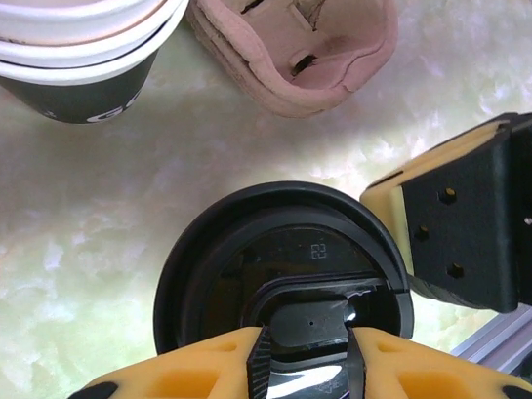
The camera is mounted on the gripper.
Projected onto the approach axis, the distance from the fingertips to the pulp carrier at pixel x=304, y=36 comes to 19.4 cm.
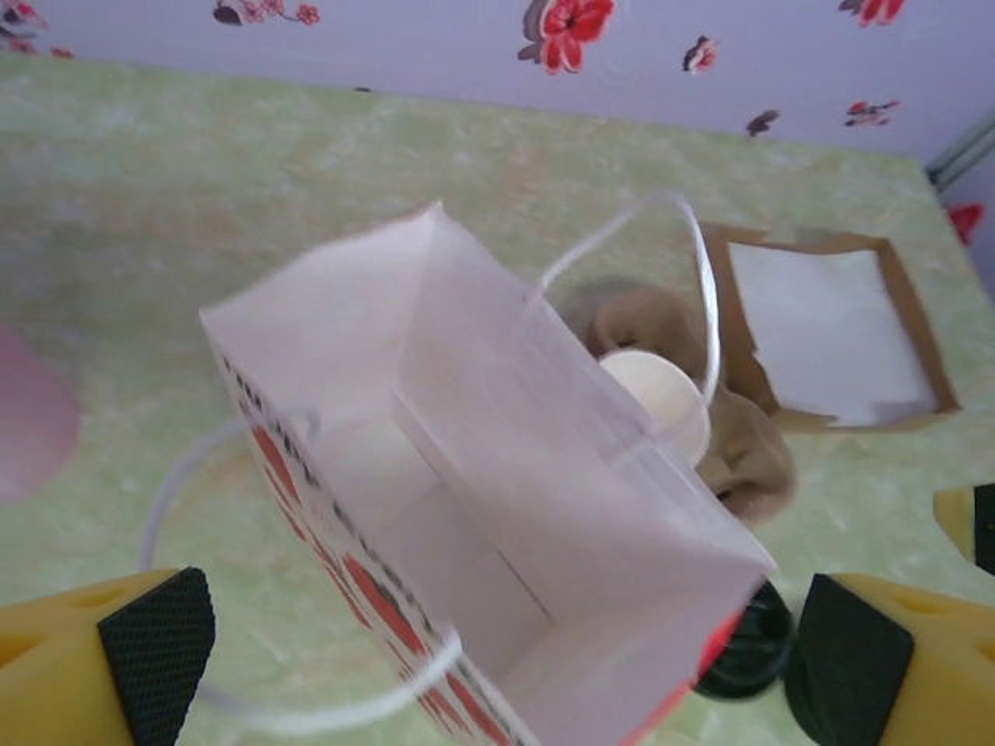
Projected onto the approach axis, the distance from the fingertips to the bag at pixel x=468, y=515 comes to 29.5 cm.
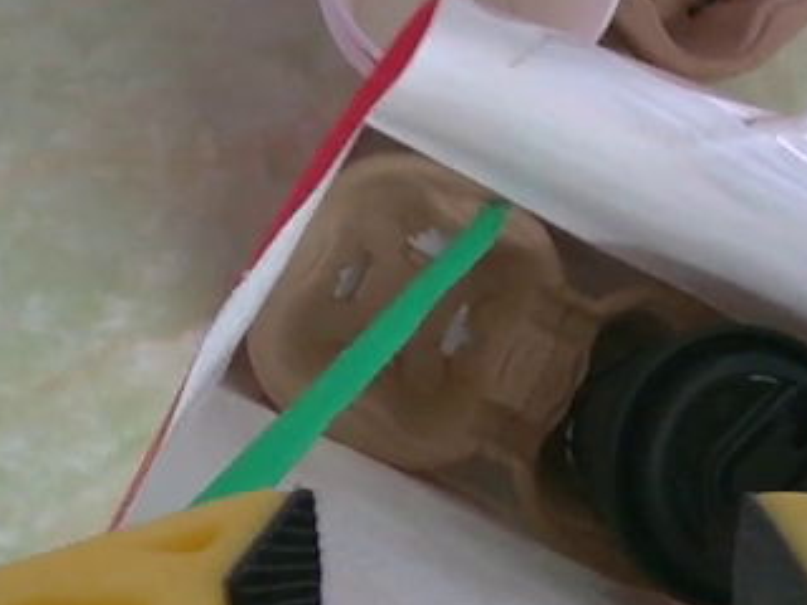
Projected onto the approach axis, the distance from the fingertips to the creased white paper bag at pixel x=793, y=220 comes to 11.9 cm.
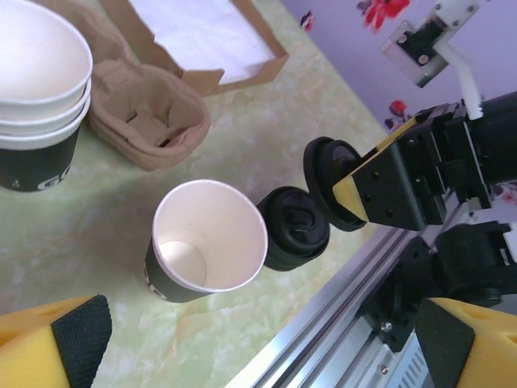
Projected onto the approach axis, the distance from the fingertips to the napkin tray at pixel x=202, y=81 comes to 35.2 cm.
